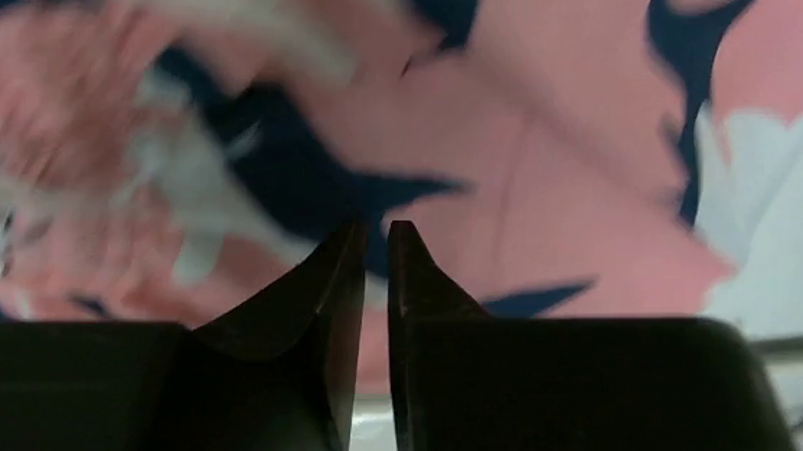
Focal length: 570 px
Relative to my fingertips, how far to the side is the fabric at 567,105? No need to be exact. Should be 54 millimetres to the right.
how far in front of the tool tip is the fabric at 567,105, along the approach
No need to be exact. About 35 millimetres, forward only.
